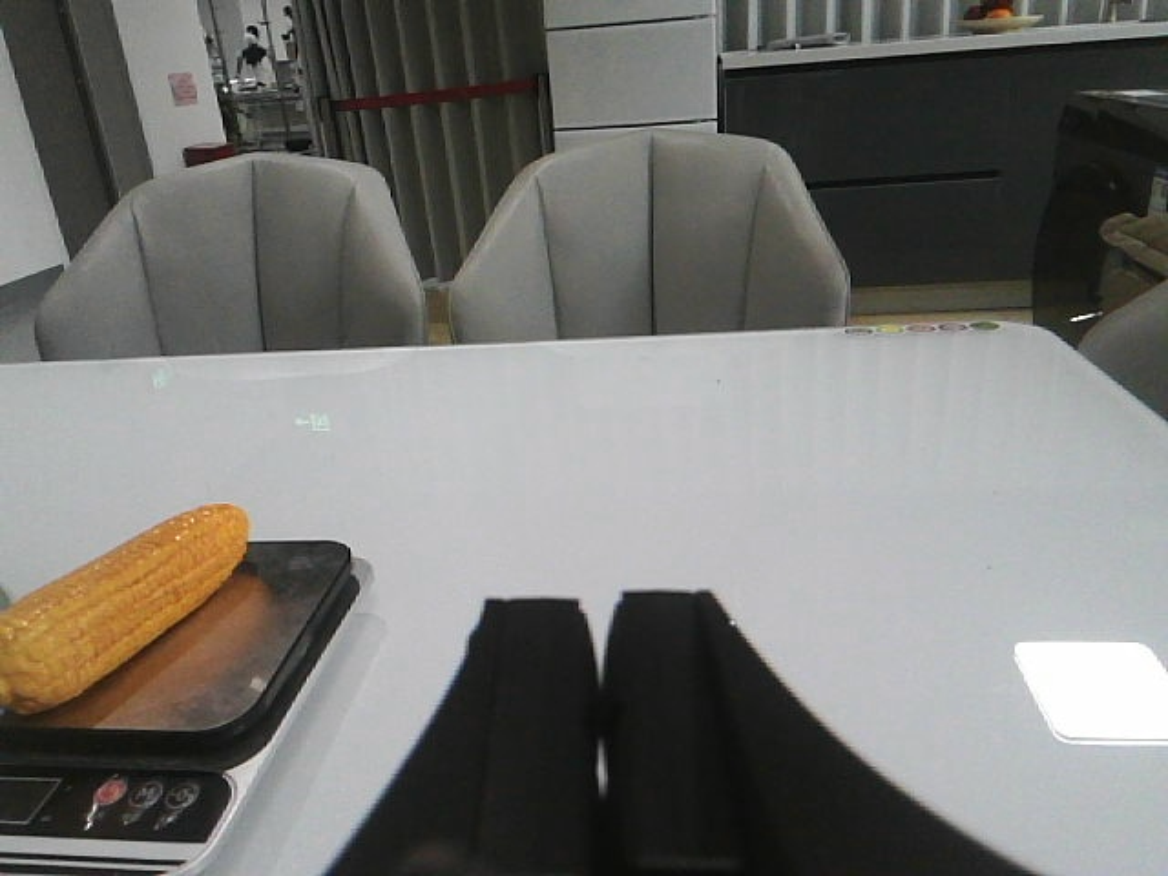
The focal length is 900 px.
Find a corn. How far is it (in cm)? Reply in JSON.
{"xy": [86, 621], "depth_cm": 36.7}
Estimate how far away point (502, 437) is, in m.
0.688
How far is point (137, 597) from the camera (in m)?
0.387
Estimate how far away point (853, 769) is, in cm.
8.0
